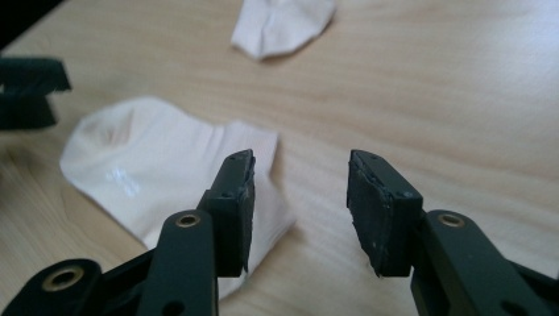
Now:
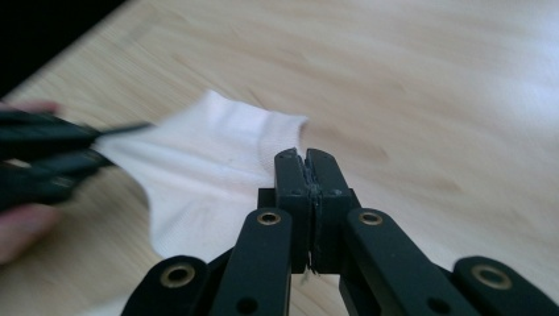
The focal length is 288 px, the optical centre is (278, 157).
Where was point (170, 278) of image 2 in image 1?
on the gripper
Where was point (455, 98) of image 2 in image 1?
out of view
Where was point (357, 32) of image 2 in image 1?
out of view
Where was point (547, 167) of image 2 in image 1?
out of view
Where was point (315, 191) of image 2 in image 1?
on the gripper
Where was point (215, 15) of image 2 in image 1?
out of view
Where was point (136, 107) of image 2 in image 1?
[110, 34]
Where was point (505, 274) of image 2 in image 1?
on the gripper
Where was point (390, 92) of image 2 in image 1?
out of view
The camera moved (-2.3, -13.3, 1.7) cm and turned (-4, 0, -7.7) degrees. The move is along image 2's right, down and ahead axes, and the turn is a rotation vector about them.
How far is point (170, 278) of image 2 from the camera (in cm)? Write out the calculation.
Match in image 1: it moves with the camera, so can't triangulate
Depth ≈ 5.6 cm
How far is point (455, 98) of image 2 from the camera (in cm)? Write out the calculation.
Match in image 1: out of view, so can't triangulate
Depth ≈ 21.6 cm
